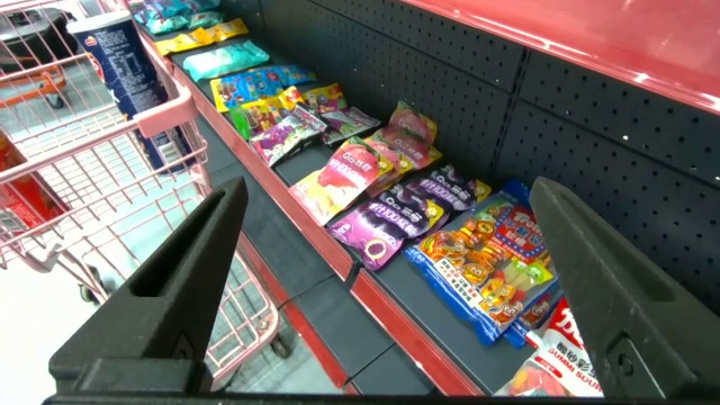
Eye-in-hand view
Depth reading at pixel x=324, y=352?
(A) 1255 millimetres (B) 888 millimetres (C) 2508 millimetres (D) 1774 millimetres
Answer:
(B) 888 millimetres
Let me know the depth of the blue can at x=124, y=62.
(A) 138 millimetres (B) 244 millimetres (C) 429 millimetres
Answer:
(C) 429 millimetres
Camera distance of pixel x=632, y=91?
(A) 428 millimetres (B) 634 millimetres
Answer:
(A) 428 millimetres
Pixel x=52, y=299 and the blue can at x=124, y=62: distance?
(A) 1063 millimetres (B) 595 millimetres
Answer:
(A) 1063 millimetres
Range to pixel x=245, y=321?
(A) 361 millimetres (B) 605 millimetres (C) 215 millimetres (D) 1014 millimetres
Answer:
(D) 1014 millimetres
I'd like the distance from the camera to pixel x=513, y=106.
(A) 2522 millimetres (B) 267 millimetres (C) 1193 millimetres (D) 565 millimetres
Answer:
(D) 565 millimetres
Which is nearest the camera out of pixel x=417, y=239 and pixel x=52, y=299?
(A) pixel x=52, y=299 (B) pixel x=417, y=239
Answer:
(B) pixel x=417, y=239
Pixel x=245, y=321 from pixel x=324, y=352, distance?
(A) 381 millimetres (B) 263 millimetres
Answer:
(B) 263 millimetres
